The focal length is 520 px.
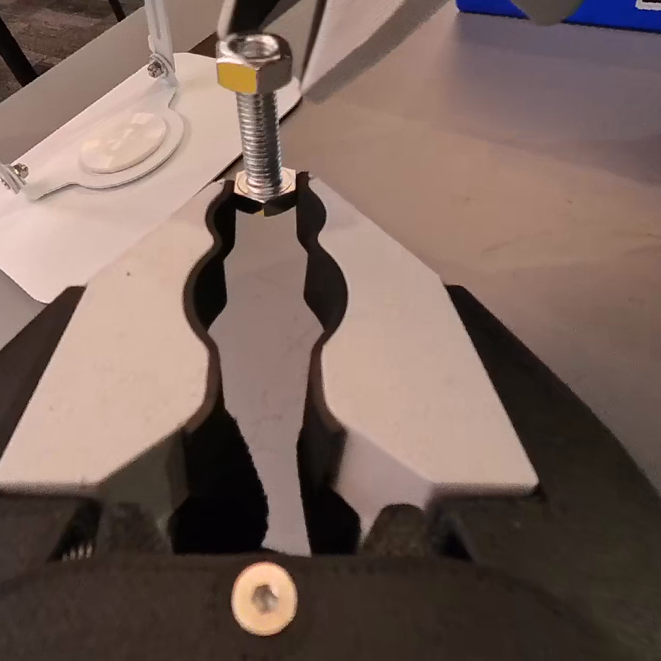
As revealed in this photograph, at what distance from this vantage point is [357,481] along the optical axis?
76 millimetres

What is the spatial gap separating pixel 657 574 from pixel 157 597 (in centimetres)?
5.1

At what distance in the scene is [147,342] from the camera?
8.1 centimetres

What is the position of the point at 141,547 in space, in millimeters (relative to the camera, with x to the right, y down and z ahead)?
(-21, 22, 59)

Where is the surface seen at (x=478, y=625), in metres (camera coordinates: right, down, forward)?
(0.013, 0.026, 0.055)

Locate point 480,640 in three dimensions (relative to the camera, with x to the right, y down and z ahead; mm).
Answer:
(13, 26, 54)

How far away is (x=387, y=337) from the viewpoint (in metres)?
0.086

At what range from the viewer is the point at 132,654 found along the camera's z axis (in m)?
0.050

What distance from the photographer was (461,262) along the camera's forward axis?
0.243m

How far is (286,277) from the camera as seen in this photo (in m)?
0.254

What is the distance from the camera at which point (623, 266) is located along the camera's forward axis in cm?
22.9

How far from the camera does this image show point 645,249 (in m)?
0.231

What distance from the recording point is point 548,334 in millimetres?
218
